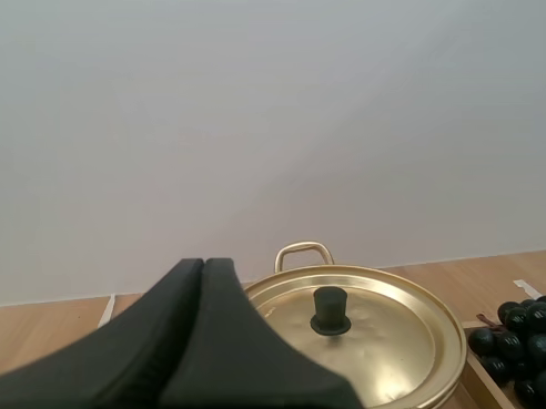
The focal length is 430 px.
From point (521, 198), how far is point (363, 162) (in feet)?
0.656

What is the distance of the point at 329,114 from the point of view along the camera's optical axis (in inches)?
18.18

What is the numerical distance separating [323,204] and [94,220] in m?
0.258

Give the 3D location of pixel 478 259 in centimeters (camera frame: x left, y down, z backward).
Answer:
(-25.0, 6.7, -53.5)

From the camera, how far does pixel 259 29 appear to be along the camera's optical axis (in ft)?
1.391

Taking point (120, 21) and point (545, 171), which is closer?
point (120, 21)

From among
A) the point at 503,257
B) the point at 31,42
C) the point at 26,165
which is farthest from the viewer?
the point at 503,257

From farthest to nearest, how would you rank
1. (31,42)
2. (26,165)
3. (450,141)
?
(450,141)
(26,165)
(31,42)

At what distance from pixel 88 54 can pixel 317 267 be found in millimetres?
304

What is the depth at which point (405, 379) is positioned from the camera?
259mm

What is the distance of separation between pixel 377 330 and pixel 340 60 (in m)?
0.277

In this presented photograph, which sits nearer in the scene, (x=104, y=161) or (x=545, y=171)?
(x=104, y=161)

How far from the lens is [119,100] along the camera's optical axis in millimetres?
434

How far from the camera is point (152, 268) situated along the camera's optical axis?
1.654 feet

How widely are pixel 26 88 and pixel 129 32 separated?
0.395 feet

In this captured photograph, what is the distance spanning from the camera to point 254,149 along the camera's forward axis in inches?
18.37

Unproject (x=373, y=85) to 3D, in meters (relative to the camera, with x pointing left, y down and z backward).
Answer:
(-0.106, -0.126, -0.455)

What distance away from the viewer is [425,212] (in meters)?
0.512

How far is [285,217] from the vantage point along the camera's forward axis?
49.8 cm

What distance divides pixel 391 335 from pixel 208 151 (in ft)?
0.878

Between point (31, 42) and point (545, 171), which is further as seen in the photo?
point (545, 171)

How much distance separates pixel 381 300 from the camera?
0.335 metres

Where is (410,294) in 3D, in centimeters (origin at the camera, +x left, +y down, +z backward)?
(-10.5, 6.9, -33.7)
